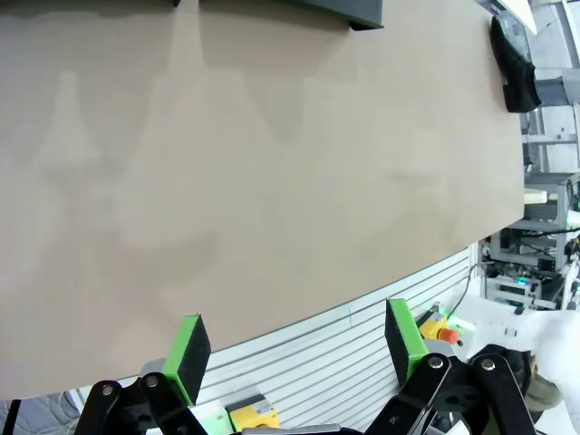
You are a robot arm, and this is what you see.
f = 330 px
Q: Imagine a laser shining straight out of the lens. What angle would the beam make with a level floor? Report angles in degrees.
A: 59 degrees
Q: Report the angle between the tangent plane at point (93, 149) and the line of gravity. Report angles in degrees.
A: 90 degrees
